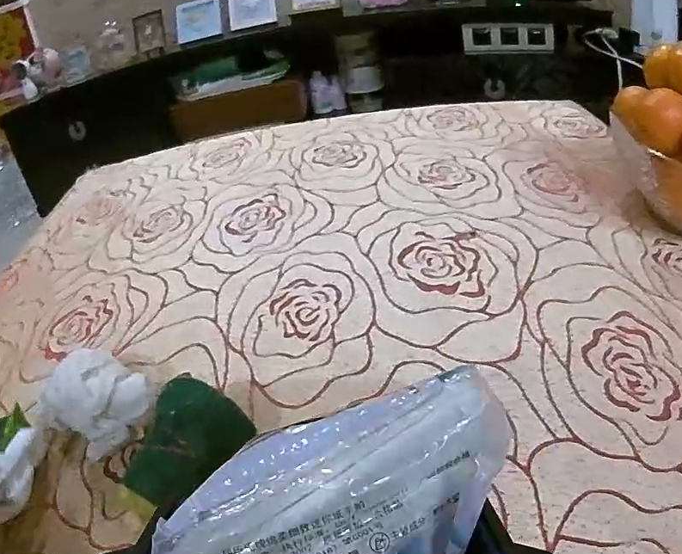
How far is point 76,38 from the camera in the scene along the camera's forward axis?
1.58 metres

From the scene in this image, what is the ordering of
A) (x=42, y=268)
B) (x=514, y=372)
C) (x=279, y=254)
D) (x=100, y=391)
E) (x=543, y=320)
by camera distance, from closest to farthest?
(x=100, y=391) < (x=514, y=372) < (x=543, y=320) < (x=279, y=254) < (x=42, y=268)

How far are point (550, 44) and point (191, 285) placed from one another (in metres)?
1.22

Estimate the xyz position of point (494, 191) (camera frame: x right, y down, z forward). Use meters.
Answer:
(0.125, -0.073, 0.422)

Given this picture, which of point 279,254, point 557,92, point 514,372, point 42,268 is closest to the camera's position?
point 514,372

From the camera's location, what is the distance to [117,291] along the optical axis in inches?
15.02

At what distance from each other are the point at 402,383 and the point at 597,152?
0.35 meters

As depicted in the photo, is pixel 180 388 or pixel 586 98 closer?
pixel 180 388

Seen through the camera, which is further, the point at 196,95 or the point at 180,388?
the point at 196,95

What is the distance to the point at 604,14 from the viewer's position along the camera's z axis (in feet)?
3.80

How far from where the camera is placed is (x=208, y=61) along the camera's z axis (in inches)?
52.40

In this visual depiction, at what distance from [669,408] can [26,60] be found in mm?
1702

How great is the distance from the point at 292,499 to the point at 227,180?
0.47 metres

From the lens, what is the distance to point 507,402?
0.24 meters

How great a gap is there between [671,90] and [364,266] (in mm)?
256

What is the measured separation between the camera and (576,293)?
301 mm

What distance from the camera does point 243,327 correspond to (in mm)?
319

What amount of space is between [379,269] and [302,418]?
12.9 centimetres

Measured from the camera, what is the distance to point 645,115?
1.028 ft

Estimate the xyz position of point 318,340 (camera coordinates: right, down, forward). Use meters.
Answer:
(-0.013, 0.035, 0.298)

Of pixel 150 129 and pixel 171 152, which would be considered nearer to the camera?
pixel 171 152

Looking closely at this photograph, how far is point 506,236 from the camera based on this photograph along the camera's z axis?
1.187 ft

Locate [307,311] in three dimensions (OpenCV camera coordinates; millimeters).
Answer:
(-20, 21, 322)
